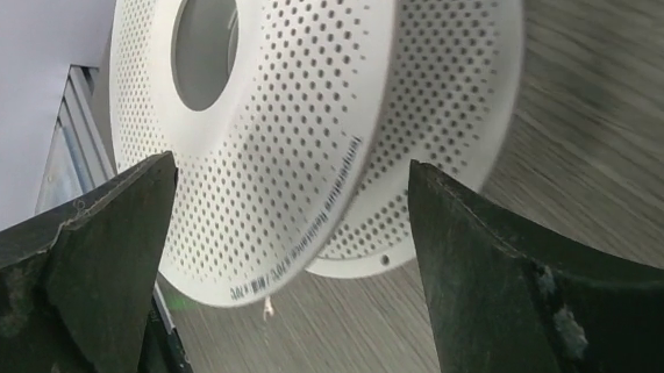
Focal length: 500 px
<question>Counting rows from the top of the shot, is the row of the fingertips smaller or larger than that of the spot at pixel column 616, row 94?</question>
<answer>Larger.</answer>
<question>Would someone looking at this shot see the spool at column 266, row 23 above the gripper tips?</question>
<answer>Yep.</answer>
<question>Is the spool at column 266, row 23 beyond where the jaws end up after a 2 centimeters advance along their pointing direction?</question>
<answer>Yep.</answer>
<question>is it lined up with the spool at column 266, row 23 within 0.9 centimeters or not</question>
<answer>Nope.</answer>
